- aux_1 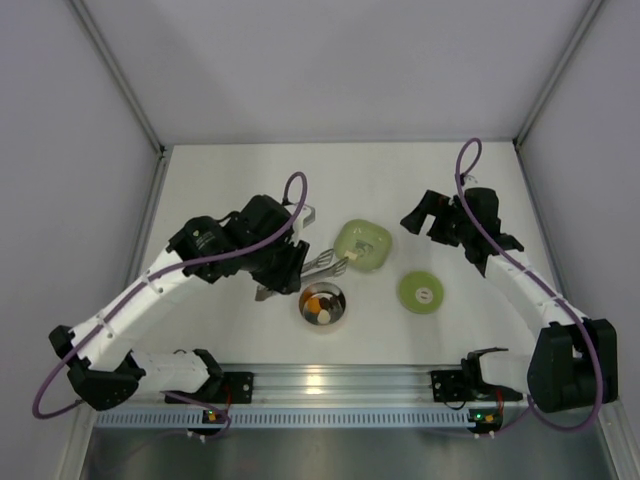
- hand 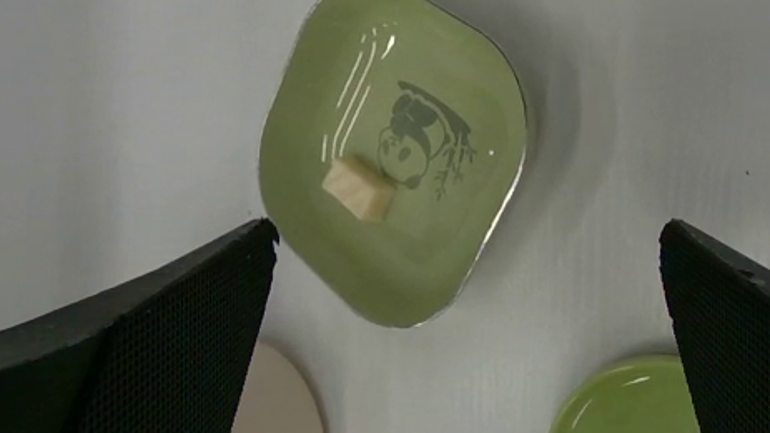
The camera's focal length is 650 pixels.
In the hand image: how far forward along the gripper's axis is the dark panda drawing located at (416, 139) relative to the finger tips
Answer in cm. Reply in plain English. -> That'd be 12.8 centimetres.
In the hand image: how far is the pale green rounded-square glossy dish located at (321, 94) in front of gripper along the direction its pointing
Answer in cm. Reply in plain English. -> Estimated 15.5 centimetres.
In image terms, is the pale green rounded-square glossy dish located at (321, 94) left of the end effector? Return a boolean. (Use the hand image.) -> True
